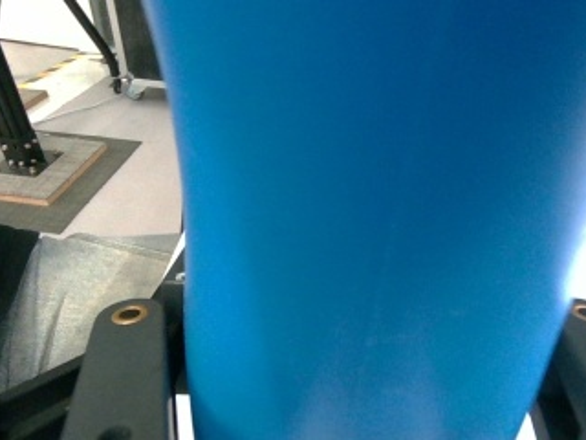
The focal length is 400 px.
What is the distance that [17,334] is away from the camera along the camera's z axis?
1.048 ft

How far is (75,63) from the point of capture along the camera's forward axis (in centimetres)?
245.5

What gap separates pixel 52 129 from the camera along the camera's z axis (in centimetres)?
178.3

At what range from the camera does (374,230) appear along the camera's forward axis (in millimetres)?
45

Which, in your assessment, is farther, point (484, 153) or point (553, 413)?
point (553, 413)

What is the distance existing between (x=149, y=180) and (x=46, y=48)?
1885mm

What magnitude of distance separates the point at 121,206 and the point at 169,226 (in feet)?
0.683

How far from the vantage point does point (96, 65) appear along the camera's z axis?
8.051ft

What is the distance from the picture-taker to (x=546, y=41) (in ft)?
0.118

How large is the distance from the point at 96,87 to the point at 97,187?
3.362 ft

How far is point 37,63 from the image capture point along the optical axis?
2.439 metres

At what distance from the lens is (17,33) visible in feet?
8.790

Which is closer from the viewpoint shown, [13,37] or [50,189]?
[50,189]

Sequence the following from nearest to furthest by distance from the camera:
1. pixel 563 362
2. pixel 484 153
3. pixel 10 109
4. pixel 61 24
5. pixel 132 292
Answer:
1. pixel 484 153
2. pixel 563 362
3. pixel 132 292
4. pixel 10 109
5. pixel 61 24

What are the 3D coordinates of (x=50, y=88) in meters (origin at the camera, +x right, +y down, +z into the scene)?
(-1.304, -0.704, 2.135)

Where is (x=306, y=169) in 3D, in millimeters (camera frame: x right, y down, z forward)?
(2, -5, 43)

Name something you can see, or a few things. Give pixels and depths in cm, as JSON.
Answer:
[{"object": "blue wall", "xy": [367, 220], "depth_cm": 4.5}]

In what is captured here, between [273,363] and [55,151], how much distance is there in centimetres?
183.5
